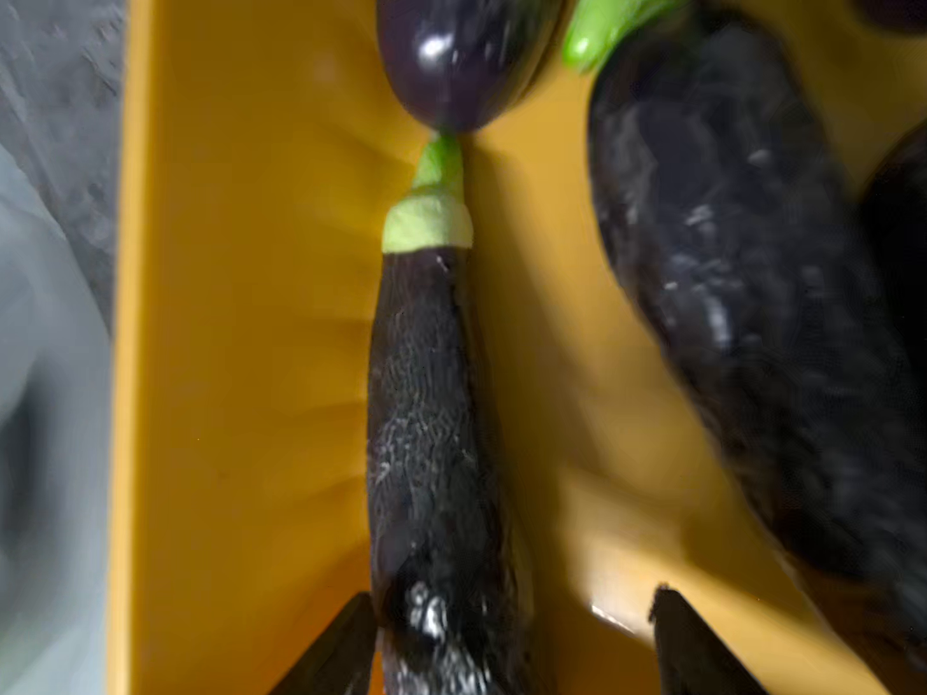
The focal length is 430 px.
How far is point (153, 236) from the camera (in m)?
0.078
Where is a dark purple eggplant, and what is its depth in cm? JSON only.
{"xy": [458, 49], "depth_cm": 9.0}
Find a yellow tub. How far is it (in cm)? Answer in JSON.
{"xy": [272, 139], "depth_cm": 9.5}
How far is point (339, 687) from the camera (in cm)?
7.7
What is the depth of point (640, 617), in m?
0.115
